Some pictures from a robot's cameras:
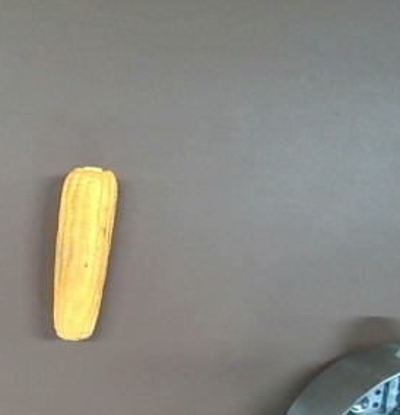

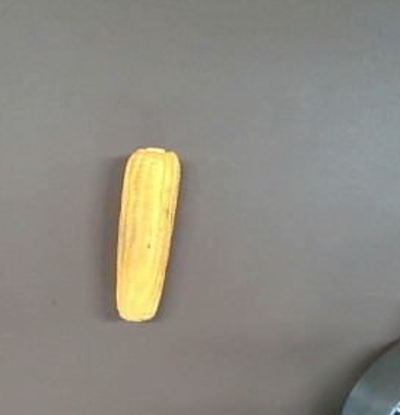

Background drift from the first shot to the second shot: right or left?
right
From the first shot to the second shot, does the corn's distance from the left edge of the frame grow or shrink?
grow
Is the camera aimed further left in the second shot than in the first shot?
yes
